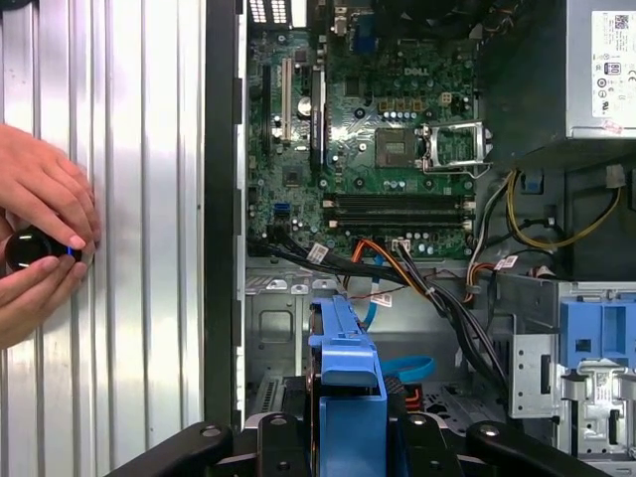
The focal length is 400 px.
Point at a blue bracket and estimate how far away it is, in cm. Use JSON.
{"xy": [354, 416], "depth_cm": 12.3}
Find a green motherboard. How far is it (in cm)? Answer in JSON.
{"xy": [348, 188], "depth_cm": 42.4}
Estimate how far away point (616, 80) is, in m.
0.286
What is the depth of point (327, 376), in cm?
12.8
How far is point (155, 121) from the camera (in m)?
0.438
